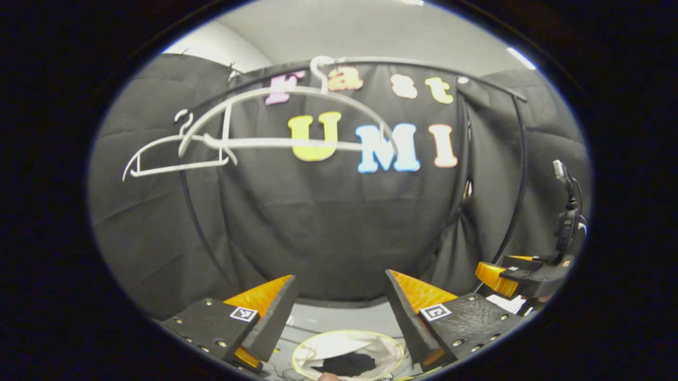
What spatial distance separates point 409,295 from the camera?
0.067 meters

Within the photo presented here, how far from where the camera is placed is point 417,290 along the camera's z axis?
0.228 feet

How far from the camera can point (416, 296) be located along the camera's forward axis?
0.064 metres
